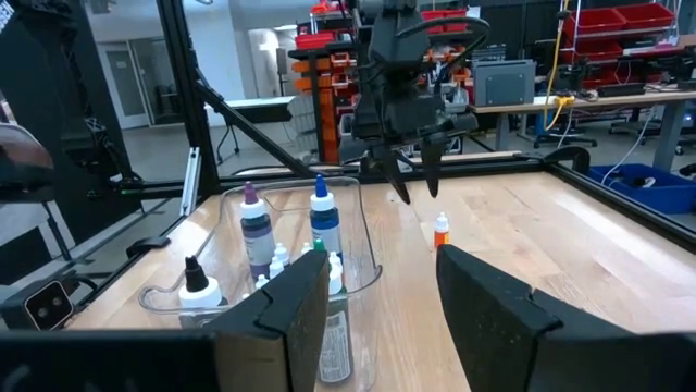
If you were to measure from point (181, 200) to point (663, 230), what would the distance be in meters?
0.766

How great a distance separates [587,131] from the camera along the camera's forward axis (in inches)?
139.42

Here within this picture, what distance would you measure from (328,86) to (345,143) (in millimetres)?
2193

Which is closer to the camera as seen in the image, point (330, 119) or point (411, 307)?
point (411, 307)

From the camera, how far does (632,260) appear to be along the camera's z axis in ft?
1.345

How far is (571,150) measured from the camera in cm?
72.0

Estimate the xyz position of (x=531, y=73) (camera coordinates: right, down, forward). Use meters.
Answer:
(1.009, -0.689, 1.938)

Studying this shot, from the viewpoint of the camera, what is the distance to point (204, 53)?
3809mm

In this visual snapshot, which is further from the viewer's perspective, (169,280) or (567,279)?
(169,280)

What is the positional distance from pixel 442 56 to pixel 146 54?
318.6 centimetres

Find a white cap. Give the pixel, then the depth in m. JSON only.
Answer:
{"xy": [442, 225], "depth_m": 0.470}

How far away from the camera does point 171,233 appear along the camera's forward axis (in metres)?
0.592

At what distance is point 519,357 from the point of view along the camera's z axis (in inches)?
2.54

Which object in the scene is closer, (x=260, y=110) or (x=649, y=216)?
(x=649, y=216)

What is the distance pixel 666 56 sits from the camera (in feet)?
9.036

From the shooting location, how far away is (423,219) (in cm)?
55.9

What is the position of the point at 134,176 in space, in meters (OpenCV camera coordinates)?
(-0.493, -0.047, 0.799)

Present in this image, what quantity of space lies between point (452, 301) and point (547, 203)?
0.578 metres
